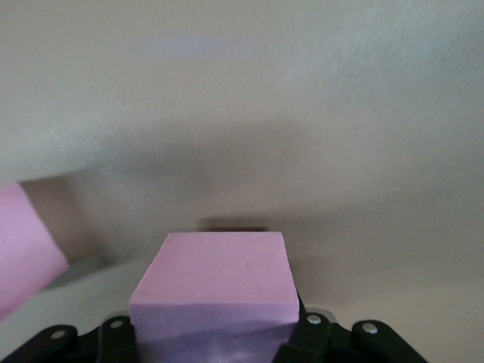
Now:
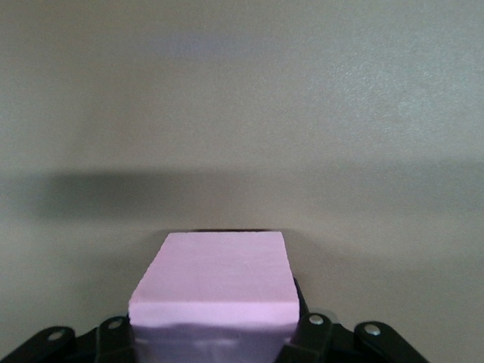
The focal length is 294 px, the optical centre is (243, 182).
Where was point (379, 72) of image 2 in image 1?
hidden
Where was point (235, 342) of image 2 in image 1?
moved
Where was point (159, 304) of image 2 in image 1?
moved
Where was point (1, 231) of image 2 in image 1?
out of view
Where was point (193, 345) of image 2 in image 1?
moved
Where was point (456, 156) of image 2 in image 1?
out of view
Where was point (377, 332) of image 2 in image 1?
on the gripper
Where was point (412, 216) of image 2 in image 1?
out of view
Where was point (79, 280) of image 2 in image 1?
out of view
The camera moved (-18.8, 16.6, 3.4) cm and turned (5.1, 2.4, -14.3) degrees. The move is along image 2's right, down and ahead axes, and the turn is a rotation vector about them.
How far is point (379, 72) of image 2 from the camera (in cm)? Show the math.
In image 1: hidden, so can't triangulate
Depth ≈ 15.6 cm
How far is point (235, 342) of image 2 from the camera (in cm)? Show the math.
In image 1: it moved, so can't triangulate
Depth ≈ 10.2 cm
